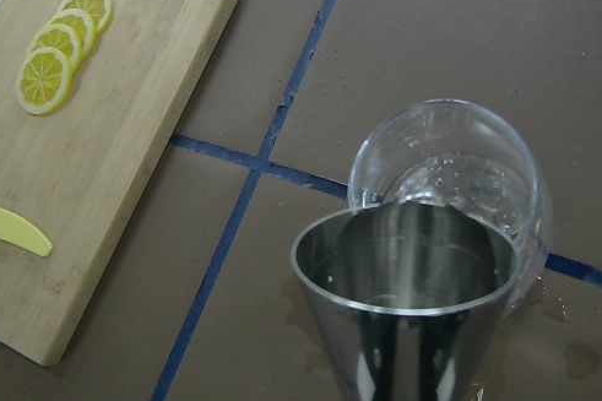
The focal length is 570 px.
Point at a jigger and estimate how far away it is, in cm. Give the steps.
Pixel: (412, 334)
Opposite edges: (314, 316), (500, 316)
Span in the image = 500 − 314 = 186 px
Physical span ≈ 5.7 cm
Distance from the camera = focal length × physical span / span in the image = 570 × 5.7 / 186 = 17.5 cm
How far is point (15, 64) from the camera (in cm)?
51.2
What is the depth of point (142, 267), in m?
0.429
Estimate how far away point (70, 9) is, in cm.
50.7
